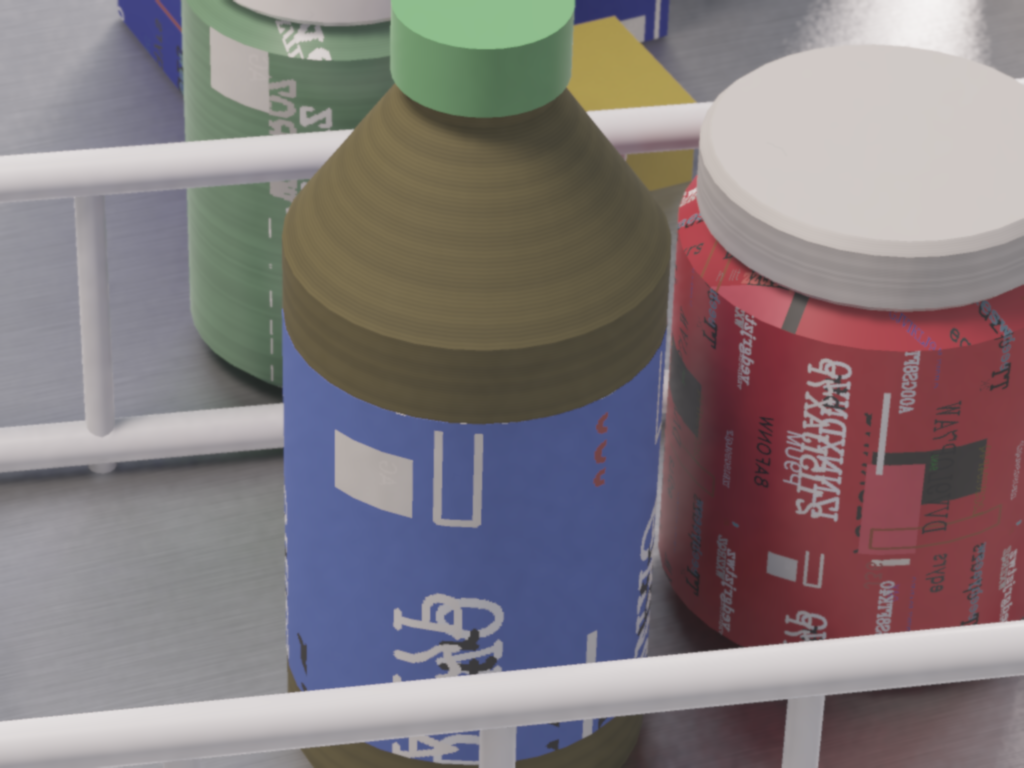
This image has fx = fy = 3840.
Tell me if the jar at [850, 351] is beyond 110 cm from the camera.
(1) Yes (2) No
(2)
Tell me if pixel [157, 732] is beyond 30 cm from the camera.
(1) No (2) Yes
(2)
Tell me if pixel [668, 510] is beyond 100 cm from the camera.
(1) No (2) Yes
(1)
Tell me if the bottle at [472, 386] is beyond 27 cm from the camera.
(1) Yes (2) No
(1)
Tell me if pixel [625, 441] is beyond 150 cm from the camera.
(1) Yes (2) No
(2)
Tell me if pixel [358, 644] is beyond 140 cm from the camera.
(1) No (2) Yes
(1)
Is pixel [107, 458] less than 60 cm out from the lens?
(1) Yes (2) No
(2)
